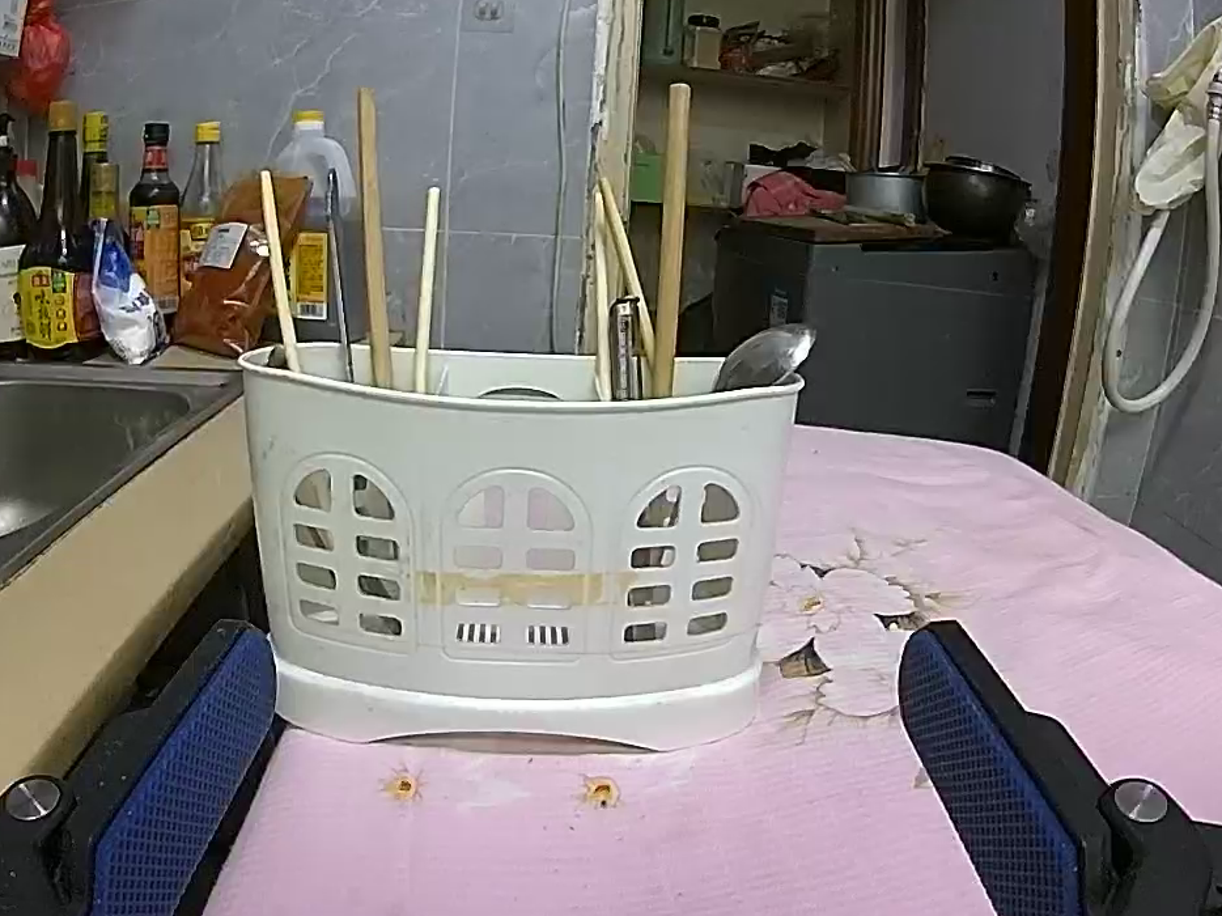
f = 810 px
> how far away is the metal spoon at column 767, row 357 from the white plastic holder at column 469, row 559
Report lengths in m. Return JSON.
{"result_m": 0.116}
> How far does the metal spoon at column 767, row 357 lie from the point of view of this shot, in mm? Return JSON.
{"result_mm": 261}
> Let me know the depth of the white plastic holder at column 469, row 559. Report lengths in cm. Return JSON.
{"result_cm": 23.8}
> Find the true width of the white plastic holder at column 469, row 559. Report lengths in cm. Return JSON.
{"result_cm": 17.2}
